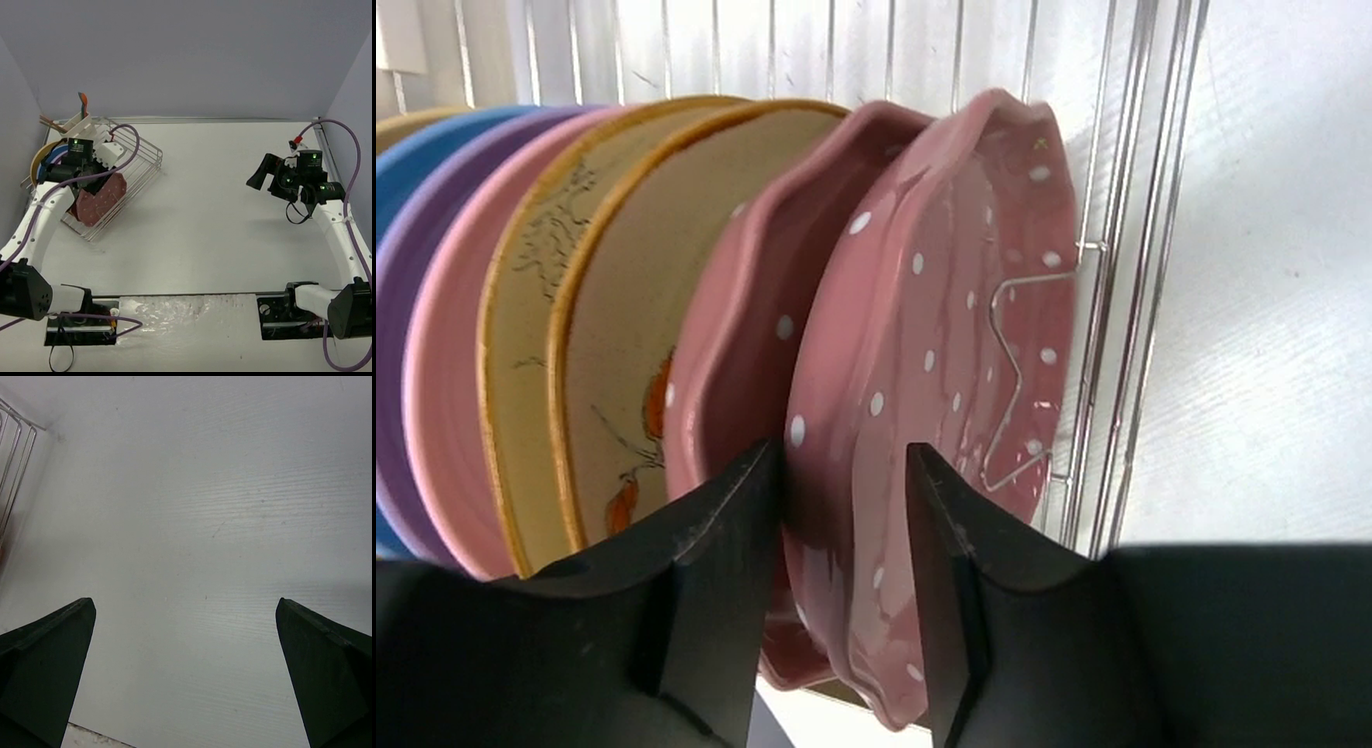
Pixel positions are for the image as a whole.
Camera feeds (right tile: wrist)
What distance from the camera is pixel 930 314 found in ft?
0.551

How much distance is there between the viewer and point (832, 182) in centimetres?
15.2

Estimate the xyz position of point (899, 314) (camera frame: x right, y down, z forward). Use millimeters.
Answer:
(7, -16, 140)

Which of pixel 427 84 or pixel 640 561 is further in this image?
pixel 427 84

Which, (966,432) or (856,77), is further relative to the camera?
(856,77)

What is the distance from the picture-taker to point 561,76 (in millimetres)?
343

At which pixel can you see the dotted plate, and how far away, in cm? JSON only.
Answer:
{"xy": [920, 391], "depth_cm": 16.9}

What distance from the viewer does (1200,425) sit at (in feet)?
0.917

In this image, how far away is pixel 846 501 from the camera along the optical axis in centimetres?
13.4

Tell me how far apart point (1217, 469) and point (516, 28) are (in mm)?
401

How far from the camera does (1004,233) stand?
21.3 centimetres

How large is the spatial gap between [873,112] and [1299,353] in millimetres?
215

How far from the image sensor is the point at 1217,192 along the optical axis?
25.3 cm

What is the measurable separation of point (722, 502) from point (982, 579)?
5.1 centimetres

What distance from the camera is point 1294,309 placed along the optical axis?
0.254 m

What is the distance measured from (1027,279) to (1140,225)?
0.075m

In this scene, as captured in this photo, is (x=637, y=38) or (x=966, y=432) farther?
(x=637, y=38)

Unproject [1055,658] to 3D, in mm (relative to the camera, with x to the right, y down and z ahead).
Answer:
(14, 21, 46)
